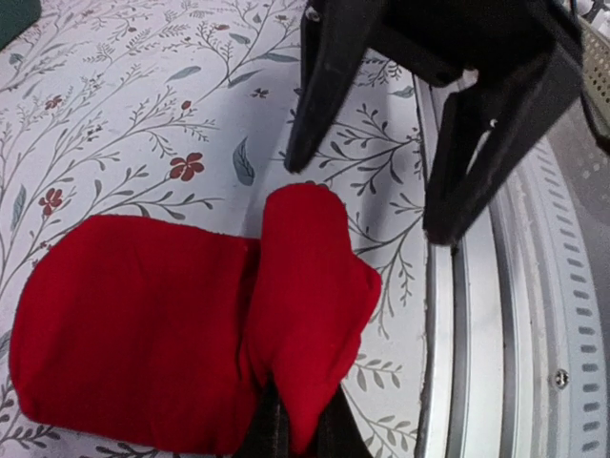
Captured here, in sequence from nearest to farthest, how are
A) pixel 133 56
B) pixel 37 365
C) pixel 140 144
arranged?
pixel 37 365 < pixel 140 144 < pixel 133 56

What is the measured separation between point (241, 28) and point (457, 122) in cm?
19.6

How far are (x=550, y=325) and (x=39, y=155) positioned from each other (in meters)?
0.293

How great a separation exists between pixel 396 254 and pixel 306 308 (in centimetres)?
6.8

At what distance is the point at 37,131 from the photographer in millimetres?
148

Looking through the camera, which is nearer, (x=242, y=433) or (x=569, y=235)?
(x=242, y=433)

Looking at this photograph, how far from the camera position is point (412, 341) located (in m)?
0.121

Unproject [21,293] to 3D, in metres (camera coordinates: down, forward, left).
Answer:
(0.028, 0.096, 0.114)

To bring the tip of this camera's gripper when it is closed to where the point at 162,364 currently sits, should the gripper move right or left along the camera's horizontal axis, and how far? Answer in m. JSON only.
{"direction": "left", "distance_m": 0.049}

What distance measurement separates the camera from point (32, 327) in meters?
0.090

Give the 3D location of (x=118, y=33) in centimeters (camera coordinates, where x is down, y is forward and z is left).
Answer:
(-16.1, 21.2, 15.5)

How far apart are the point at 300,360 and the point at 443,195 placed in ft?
0.238

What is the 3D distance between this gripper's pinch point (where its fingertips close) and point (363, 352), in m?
0.033

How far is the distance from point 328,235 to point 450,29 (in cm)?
8.8

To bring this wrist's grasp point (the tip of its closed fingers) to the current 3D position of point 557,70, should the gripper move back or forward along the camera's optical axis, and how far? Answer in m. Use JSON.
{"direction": "back", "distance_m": 0.022}

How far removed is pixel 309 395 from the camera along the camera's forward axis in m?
0.074

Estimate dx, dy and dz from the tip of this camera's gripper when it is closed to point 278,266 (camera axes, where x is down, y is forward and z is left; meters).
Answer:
(-0.039, 0.004, 0.007)

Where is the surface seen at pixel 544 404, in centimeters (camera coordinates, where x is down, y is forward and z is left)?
(8.5, 10.8, -11.5)

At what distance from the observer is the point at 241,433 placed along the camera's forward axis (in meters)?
0.089

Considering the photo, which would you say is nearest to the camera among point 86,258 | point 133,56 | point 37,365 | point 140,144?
point 37,365

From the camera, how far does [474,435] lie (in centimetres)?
10.1

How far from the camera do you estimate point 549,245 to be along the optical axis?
0.512ft

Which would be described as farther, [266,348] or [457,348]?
[457,348]

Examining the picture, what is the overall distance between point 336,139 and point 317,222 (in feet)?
0.281

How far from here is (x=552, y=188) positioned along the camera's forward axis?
7.23 inches

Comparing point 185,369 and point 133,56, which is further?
point 133,56

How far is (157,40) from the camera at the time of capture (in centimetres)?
20.8
